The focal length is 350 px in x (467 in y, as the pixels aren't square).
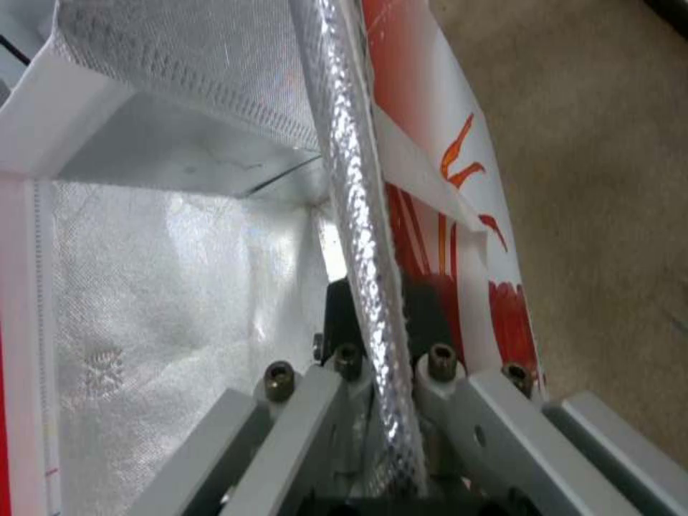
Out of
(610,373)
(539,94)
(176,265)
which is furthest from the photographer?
(539,94)

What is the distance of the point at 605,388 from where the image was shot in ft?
1.90

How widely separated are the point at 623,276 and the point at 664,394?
0.518 ft

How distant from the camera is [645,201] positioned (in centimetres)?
66.3

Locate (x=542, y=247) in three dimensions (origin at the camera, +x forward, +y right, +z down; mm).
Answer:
(691, 387, -20)

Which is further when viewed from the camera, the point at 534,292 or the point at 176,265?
the point at 534,292

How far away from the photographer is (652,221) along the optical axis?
647 millimetres

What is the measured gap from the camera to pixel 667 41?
0.76m

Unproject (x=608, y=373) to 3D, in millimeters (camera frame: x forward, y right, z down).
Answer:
(585, 440, 142)

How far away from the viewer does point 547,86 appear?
0.81 metres

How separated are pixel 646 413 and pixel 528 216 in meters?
0.32

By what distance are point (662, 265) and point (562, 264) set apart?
155 mm

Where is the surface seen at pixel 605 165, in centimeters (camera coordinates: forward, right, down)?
(70.8, 52.6, -14.7)

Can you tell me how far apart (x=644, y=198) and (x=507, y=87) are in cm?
34.2

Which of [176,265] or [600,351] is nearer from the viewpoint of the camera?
[176,265]

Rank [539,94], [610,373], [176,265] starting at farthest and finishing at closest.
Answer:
[539,94]
[610,373]
[176,265]

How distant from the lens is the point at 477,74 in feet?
2.92

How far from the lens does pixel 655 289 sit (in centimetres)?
60.9

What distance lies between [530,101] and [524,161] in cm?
13.3

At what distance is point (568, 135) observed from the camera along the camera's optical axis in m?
0.76

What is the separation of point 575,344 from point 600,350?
0.122 ft

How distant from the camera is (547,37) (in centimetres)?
86.3
